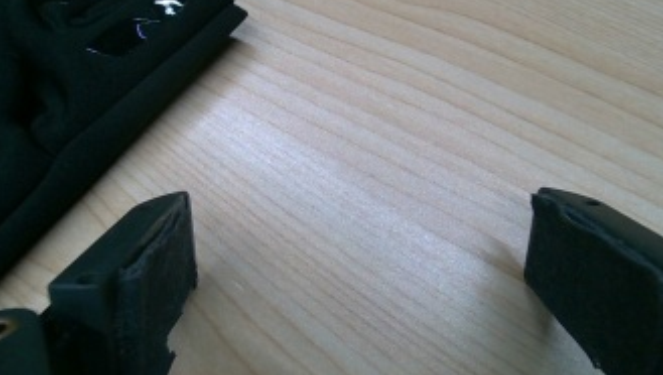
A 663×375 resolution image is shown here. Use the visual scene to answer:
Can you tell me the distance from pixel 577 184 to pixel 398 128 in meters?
0.05

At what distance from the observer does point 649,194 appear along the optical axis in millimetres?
116

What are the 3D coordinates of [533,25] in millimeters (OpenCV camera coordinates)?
(67, -54, 146)

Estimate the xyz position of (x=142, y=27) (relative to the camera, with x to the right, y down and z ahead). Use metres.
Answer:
(-0.055, -0.047, 0.125)

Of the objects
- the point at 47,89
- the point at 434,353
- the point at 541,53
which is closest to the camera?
the point at 434,353

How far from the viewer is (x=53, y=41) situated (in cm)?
12.1

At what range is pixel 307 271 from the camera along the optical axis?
0.10 m

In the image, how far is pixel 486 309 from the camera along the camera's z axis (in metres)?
0.10

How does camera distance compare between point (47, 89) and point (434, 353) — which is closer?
point (434, 353)

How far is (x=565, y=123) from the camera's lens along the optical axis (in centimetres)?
12.7

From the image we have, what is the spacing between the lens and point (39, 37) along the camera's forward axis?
12.1 centimetres

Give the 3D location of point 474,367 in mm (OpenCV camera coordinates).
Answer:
(31, 39, 96)

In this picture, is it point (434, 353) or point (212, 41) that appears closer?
point (434, 353)

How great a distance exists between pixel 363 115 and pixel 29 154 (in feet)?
0.29

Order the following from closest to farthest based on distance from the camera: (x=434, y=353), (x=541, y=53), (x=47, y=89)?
(x=434, y=353) → (x=47, y=89) → (x=541, y=53)

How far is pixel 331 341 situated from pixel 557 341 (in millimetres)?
50

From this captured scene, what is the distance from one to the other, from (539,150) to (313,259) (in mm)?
70

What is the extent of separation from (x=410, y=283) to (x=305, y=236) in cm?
2.7

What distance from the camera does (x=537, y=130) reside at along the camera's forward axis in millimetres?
125

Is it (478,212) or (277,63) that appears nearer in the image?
(478,212)

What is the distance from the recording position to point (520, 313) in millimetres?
101

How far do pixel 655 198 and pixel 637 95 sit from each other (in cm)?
3.5

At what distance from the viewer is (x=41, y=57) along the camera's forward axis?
119 millimetres
